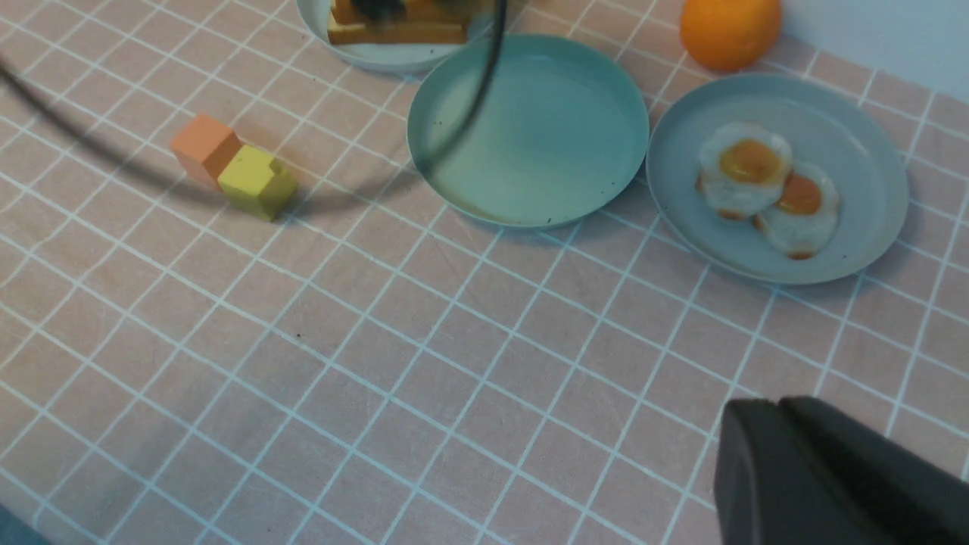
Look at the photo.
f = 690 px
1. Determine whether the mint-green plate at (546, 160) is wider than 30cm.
No.
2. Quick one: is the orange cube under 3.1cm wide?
No.
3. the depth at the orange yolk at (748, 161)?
51.2cm.
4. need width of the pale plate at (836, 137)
18.5cm.
